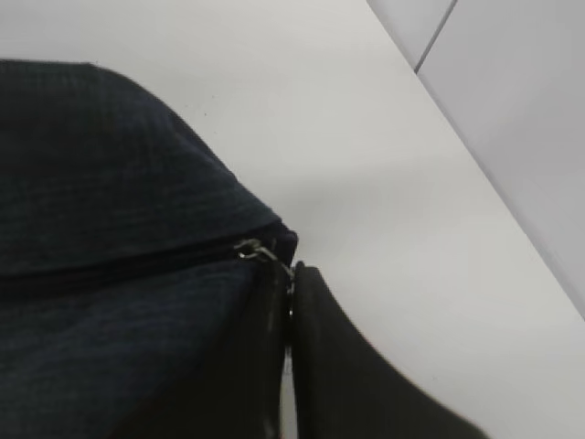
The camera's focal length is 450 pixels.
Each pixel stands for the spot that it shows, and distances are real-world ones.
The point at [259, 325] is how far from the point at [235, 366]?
1.4 centimetres
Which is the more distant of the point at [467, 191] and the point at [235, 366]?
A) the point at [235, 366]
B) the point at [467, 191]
B)
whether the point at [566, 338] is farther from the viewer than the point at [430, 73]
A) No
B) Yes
A)
